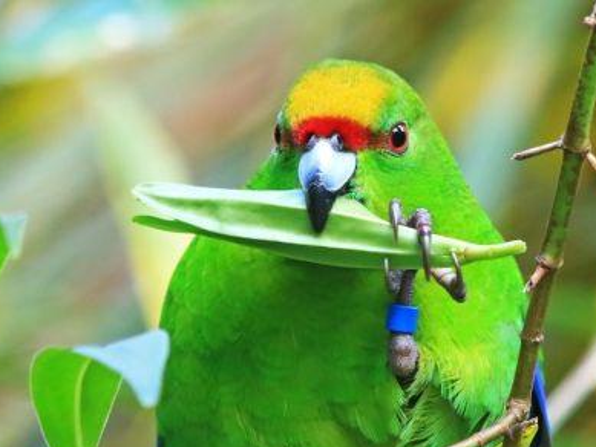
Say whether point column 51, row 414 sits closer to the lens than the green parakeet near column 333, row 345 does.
Yes.
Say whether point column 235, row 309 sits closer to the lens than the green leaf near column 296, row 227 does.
No.
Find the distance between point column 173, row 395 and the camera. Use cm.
About 52.1 cm.
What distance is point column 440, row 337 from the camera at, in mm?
About 496 mm.
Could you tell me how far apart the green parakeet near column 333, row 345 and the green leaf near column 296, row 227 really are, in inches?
About 3.8 in.
